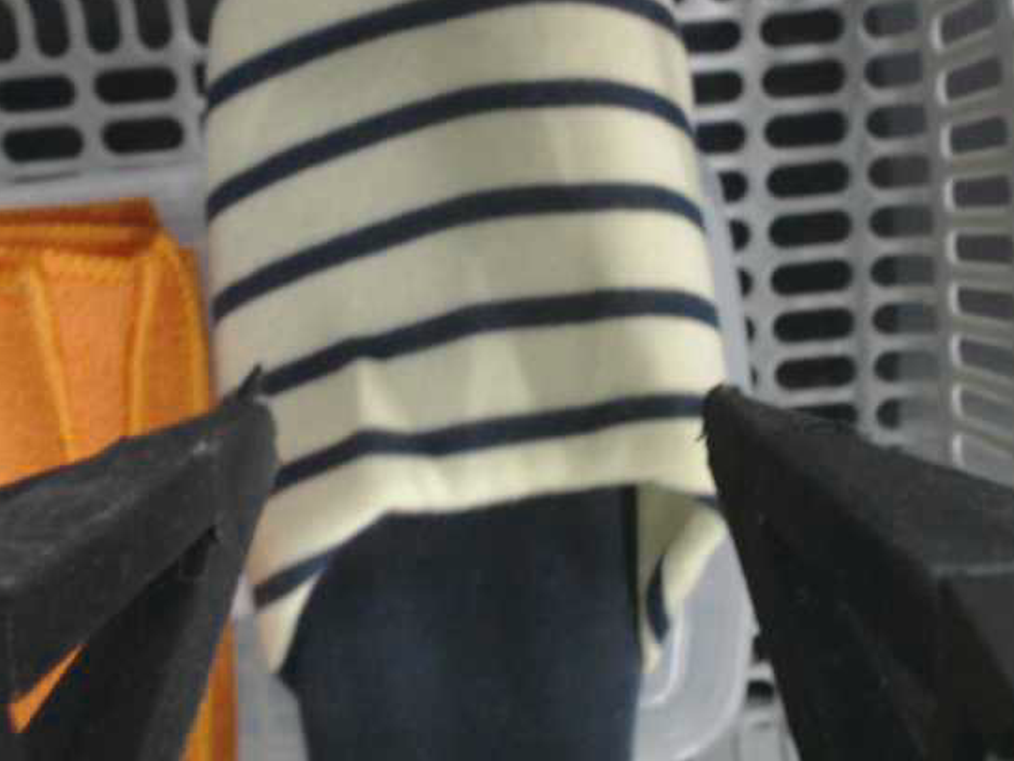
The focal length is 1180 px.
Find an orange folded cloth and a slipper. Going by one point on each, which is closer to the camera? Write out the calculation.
Orange folded cloth: at (53, 358), depth ≈ 24.3 cm
Slipper: at (464, 246), depth ≈ 19.6 cm
Comparison: 19.6 < 24.3
Closer to the camera: slipper
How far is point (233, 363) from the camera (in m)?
0.211
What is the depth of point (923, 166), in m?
0.320
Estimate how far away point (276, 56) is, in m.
0.207
